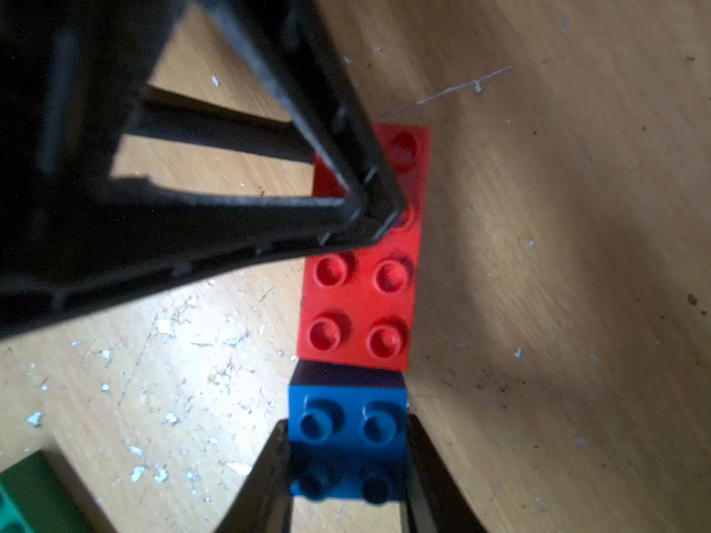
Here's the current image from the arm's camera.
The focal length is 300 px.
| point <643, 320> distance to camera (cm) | 14.1 |
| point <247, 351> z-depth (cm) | 13.8 |
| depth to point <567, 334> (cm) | 14.0 |
